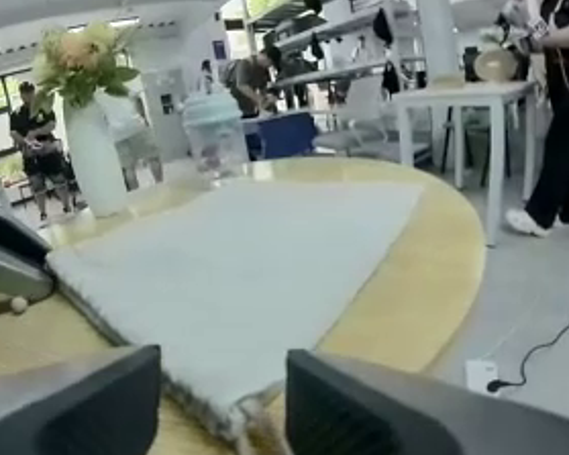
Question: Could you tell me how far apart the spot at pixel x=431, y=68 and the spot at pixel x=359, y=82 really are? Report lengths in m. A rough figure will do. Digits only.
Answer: 0.66

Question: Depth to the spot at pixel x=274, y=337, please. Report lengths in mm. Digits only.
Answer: 162

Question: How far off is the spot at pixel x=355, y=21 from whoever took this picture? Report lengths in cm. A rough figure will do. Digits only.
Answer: 244

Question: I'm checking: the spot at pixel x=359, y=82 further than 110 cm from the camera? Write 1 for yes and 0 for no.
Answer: 1

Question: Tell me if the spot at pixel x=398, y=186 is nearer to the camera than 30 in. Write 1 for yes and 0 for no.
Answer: 1

